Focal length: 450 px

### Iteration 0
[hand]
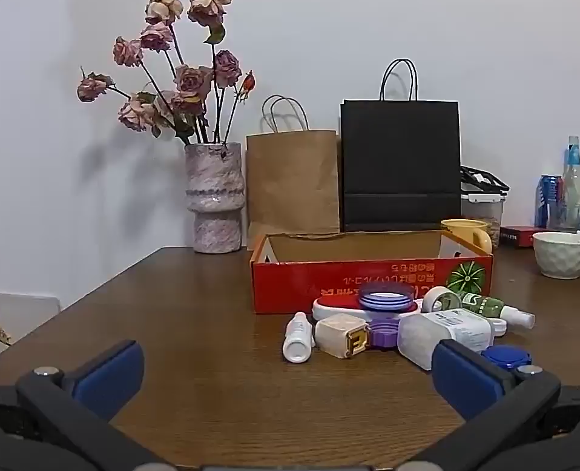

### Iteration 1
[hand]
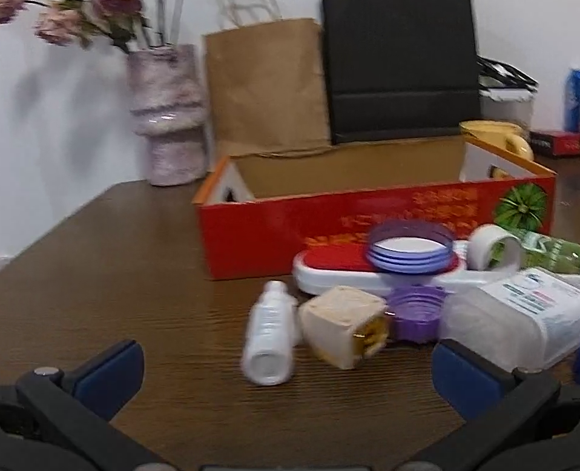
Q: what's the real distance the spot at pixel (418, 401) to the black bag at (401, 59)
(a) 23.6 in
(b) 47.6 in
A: (a)
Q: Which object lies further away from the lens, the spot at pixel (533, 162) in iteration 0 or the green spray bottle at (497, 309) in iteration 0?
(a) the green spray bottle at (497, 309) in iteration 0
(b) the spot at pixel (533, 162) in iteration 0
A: (b)
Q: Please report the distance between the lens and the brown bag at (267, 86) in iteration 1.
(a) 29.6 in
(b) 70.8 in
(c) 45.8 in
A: (a)
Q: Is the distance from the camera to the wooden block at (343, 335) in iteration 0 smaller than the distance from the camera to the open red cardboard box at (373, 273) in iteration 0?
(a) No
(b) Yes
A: (b)
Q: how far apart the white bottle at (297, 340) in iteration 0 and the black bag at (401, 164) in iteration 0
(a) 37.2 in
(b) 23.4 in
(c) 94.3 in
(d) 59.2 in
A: (b)
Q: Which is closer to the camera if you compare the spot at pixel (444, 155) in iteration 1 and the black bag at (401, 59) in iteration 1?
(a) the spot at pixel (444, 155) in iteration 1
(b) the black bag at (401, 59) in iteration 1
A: (a)
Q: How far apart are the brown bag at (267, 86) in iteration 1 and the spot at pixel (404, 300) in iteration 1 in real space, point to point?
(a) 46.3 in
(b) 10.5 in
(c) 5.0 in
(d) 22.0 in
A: (d)
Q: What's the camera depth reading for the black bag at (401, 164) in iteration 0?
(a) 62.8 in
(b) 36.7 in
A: (b)
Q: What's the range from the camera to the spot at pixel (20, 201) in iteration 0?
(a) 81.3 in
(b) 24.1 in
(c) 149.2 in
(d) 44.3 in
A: (d)
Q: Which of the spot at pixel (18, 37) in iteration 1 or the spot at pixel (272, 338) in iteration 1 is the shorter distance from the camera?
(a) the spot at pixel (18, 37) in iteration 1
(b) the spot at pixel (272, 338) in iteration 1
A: (b)
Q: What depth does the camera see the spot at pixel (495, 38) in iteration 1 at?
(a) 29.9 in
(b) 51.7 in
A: (a)
